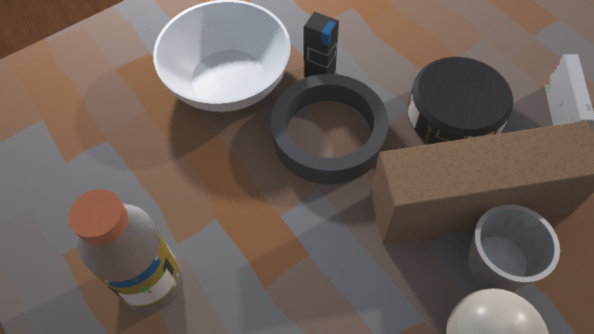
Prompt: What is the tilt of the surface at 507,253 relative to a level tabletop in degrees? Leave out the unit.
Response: 0

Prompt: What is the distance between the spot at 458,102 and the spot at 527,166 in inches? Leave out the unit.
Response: 4

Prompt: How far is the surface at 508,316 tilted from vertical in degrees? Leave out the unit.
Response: 79

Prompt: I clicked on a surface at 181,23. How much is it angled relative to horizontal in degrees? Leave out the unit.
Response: 76

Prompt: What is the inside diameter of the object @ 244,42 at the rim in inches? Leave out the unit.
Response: 5

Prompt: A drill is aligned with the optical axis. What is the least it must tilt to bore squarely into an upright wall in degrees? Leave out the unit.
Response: 60

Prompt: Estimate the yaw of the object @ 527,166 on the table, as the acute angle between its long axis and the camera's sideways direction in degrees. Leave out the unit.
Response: 9

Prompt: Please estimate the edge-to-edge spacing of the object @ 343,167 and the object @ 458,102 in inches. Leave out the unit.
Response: 1

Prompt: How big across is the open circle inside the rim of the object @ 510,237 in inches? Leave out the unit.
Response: 2

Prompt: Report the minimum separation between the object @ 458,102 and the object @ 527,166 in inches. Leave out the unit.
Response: 1

